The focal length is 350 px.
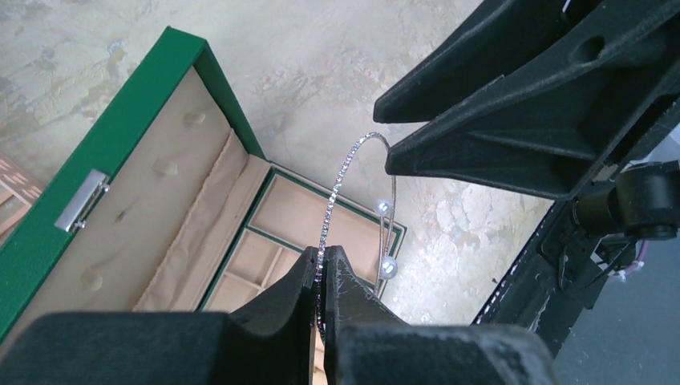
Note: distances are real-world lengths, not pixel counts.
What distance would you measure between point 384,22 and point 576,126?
445 mm

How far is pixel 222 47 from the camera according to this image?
1.465ft

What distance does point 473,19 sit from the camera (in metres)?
0.15

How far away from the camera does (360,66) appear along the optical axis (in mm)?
489

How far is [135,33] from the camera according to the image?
424mm

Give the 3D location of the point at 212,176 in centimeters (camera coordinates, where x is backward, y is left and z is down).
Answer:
(-29.9, 11.6, -1.7)

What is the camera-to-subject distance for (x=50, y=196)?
17.0 centimetres

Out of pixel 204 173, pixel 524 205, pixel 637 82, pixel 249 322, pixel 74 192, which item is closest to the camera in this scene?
pixel 249 322

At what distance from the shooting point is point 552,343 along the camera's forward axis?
0.45m

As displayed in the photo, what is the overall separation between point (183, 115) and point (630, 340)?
0.63 m

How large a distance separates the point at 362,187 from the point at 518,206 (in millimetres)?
236

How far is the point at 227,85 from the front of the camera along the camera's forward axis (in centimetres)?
24.8

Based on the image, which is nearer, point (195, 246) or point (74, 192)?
point (74, 192)

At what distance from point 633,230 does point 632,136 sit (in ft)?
1.21

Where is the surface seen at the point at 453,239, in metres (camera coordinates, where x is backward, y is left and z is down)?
(-0.461, -0.145, 0.058)

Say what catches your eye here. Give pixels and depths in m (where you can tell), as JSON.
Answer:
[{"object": "thin glittering wire hoop", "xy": [340, 181]}, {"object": "open green jewelry box", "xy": [112, 144], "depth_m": 0.182}]

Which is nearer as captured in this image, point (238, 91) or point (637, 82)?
point (637, 82)

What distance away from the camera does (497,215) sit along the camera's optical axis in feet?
1.59
